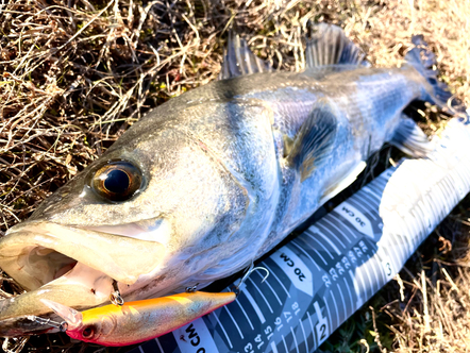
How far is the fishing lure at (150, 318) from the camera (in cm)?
22.5
